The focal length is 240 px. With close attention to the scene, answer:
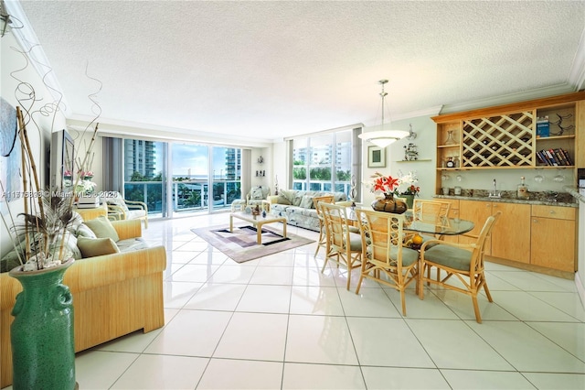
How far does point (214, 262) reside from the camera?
3.47 meters

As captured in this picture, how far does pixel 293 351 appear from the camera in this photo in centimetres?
173

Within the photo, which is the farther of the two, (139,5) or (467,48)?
(467,48)

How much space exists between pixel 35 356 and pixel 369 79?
12.2 ft

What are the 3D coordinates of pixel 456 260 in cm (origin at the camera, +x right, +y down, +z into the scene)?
(153, 61, 222)

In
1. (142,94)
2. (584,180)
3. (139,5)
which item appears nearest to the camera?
(139,5)

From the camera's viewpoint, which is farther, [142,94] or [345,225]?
[142,94]

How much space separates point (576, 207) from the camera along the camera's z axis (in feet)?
9.50

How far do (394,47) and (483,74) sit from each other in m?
1.51

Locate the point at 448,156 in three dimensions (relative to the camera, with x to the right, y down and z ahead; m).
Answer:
(2.86, -0.71, 4.36)

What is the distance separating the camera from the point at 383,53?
96.0 inches

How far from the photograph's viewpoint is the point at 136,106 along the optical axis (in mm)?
4352

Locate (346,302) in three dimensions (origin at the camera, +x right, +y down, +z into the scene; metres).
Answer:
(0.55, 1.08, 2.39)

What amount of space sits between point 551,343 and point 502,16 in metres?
2.58

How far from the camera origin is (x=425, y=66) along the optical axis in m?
2.72

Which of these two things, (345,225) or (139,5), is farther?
(345,225)

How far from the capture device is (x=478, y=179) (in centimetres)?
409

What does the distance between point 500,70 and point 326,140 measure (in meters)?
4.08

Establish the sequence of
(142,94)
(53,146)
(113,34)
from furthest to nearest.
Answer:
(142,94) → (53,146) → (113,34)

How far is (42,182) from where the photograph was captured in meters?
3.09

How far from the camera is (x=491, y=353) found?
1.71m

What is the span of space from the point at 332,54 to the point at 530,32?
68.0 inches

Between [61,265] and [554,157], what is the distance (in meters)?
5.27
